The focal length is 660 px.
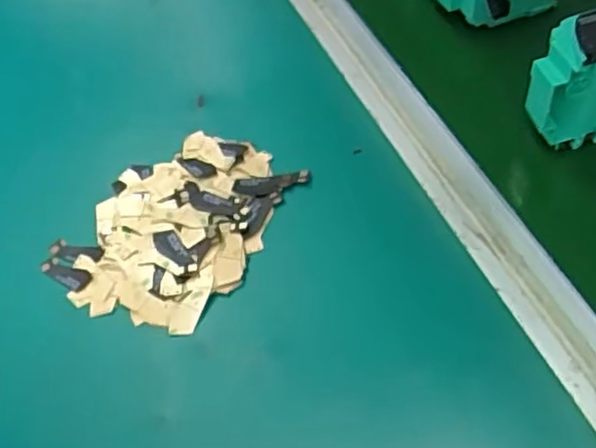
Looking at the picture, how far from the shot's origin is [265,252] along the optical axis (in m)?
0.378

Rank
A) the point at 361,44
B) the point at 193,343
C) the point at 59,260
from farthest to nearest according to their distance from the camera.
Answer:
the point at 361,44, the point at 59,260, the point at 193,343

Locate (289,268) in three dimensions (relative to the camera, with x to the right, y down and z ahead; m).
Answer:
(-0.005, 0.025, 0.371)

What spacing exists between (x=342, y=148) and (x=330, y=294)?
10.6cm

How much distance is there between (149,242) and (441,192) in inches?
6.82

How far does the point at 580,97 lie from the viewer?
1.224 feet

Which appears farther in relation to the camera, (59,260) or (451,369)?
(59,260)

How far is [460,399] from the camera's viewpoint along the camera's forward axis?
31.8 centimetres

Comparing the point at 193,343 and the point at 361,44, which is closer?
the point at 193,343

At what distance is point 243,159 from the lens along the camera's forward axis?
0.417 meters

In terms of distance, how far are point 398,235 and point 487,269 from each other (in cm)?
5.2

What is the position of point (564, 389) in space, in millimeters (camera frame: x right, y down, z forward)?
(126, 78, 309)

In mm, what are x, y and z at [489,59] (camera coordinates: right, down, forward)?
(140, -120, 483)

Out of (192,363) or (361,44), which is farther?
(361,44)

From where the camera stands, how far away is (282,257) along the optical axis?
0.376 metres

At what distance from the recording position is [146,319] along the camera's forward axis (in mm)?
359

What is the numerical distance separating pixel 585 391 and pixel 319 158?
203mm

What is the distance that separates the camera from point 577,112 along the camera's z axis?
0.382m

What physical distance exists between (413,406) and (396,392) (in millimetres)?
10

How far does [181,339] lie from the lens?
34.8cm

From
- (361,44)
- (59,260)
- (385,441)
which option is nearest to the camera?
(385,441)

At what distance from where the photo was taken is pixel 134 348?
34.9 centimetres

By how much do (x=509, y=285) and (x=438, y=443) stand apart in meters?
0.093
